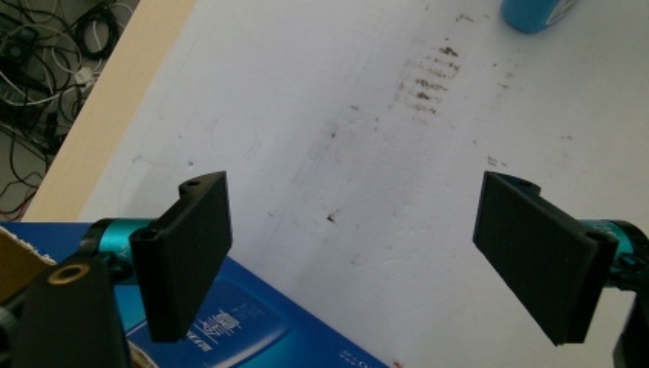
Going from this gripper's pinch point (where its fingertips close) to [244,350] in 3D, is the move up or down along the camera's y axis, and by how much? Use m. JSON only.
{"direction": "down", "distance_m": 0.090}

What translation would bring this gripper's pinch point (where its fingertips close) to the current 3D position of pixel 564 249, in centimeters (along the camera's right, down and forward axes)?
(4.2, 0.8, -4.1)

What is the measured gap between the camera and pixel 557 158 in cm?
26.3

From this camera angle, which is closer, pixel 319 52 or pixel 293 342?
pixel 293 342

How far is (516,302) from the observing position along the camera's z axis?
0.258 meters

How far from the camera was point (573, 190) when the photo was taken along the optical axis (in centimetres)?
25.8

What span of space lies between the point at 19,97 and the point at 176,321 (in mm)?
1494

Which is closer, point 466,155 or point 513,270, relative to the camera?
point 513,270

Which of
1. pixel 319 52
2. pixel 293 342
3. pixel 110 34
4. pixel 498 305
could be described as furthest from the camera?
pixel 110 34

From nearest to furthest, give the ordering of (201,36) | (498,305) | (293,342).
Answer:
1. (293,342)
2. (498,305)
3. (201,36)

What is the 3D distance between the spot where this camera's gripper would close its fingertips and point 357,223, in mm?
182

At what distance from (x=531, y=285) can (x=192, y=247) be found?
8.5cm

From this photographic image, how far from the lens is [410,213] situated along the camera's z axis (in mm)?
282

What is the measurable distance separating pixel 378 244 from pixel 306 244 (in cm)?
6.4

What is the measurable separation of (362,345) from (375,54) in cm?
25.7

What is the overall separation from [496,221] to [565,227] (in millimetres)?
28

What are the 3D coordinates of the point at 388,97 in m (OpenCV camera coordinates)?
(0.058, -0.077, 0.298)

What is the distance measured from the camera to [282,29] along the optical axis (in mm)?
327

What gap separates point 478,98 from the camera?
28.1 cm

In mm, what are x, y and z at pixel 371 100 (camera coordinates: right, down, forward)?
(44, -75, 300)

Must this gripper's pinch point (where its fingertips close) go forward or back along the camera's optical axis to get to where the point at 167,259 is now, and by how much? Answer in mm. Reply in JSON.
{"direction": "back", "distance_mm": 42}

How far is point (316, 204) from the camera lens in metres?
0.301

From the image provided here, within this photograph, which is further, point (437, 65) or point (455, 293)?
point (437, 65)

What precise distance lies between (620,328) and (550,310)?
0.248 m

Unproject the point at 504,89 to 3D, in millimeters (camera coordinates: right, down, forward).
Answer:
(153, -78, 277)

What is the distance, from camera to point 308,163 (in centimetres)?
30.7

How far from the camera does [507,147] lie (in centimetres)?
27.2
